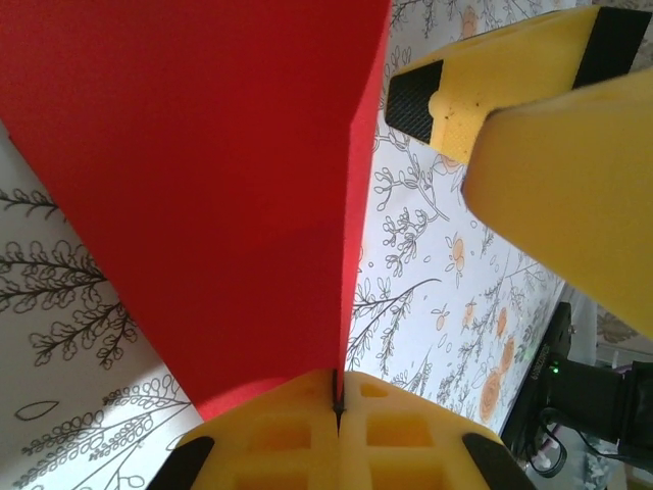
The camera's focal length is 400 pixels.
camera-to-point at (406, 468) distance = 5.8 cm
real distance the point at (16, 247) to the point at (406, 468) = 8.1 cm
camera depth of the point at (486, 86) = 11.6 cm
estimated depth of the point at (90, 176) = 7.7 cm
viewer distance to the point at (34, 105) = 7.1 cm
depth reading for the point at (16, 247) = 7.6 cm
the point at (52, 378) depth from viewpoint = 8.3 cm
